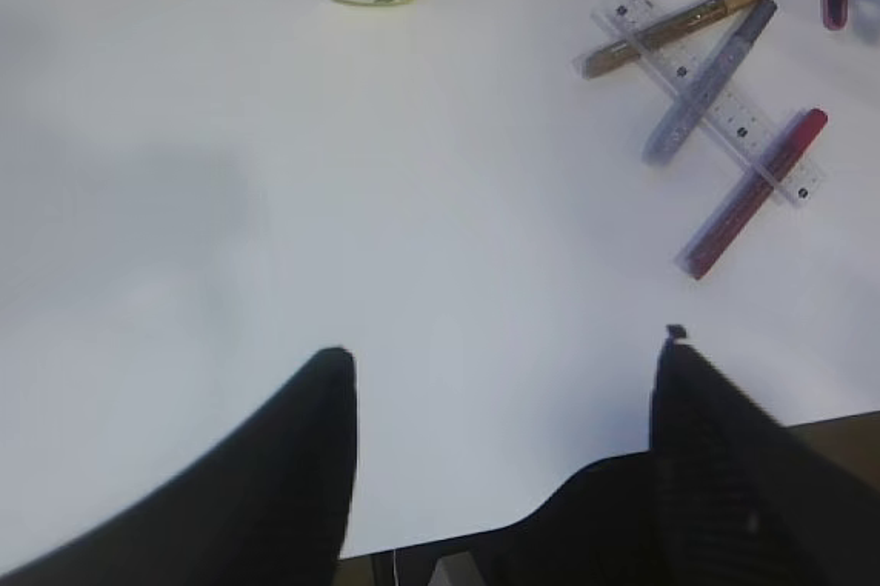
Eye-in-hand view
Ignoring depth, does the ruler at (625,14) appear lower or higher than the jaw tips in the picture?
higher
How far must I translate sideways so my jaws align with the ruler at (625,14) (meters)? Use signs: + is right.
0.074
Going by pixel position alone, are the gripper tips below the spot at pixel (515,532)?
no
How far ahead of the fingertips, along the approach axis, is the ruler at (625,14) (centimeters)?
35.6
